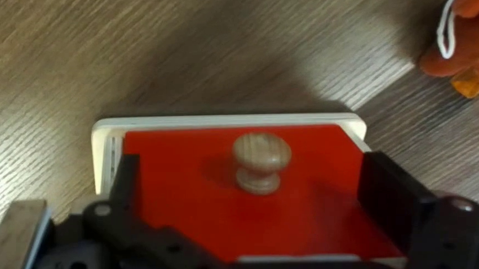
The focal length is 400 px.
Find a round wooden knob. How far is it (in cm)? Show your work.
Pixel: (261, 150)
Edges: (262, 132), (262, 194)
Size in the image = 194 - 132 = 62 px
True size ≈ 2.5 cm
Depth = focal length × true size / size in the image = 400 × 2.5 / 62 = 16.1 cm
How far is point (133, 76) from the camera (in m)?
0.20
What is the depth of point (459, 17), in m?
0.18
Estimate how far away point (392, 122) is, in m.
0.23
